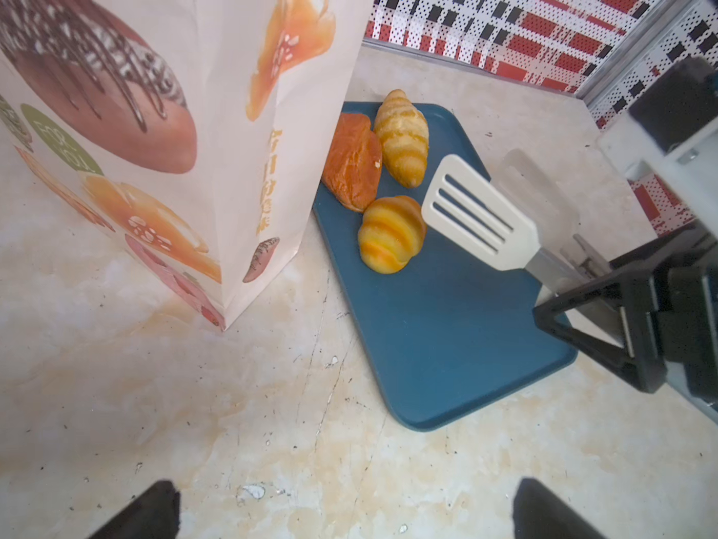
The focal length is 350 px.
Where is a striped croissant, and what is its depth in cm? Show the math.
Location: (403, 139)
Endpoints: (381, 145), (428, 131)
Span in the image = sqrt((428 - 381)^2 + (145 - 131)^2) = 49 px
Real span: about 5.9 cm
Distance = focal length * real span / span in the image = 350 * 5.9 / 49 = 42.1 cm
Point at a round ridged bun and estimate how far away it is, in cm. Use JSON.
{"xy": [390, 234], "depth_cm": 34.1}
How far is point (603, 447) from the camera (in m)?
0.381
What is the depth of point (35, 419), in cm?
23.8
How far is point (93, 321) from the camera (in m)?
0.273
